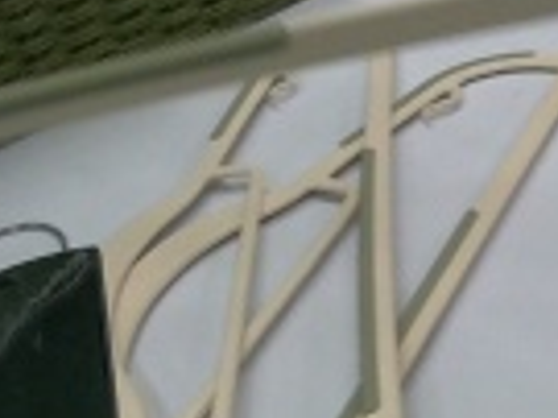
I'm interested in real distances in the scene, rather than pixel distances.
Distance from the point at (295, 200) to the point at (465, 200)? 3 in.
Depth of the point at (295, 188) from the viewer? 15 in.
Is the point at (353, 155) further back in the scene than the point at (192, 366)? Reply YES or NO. YES.
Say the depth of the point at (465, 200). 14 in.
